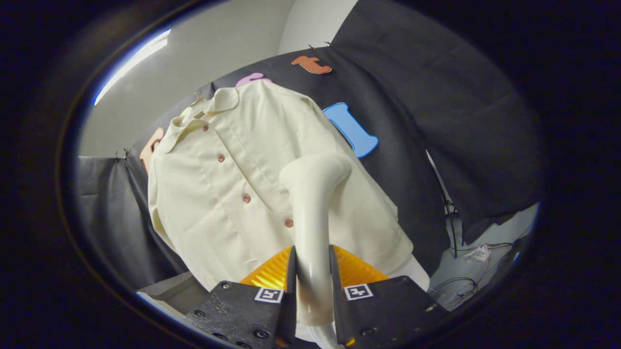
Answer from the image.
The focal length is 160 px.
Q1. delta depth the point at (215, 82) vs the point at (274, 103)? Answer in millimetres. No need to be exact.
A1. 373

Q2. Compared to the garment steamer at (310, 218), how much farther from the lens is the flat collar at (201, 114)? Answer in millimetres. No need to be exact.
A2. 132

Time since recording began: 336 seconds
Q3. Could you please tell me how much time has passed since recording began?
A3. 336 seconds

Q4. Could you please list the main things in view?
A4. Shirt, white handheld steamer, dark curtain, colourful decorations, gripper, cables

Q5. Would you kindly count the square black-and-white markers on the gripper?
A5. There are two square markers on the gripper.

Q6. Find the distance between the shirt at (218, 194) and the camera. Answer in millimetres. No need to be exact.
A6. 232

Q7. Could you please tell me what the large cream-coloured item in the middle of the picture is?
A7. It is a cream button-up shirt.

